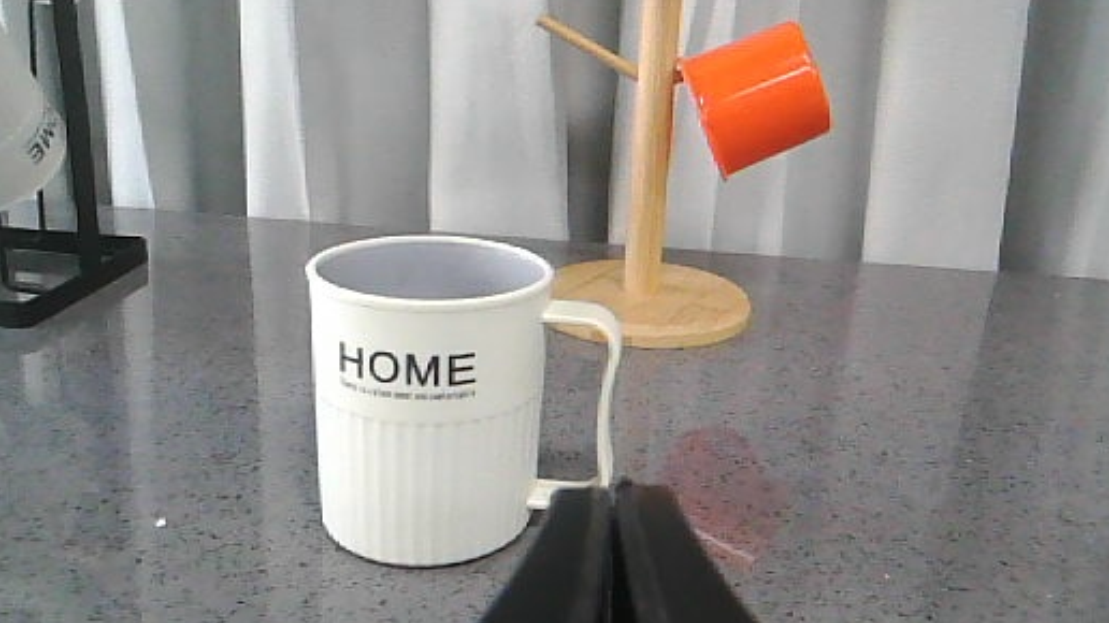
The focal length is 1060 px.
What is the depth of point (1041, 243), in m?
0.752
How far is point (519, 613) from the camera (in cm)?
8.6
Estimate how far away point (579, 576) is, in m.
0.091
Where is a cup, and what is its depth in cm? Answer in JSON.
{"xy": [428, 402], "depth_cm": 33.5}
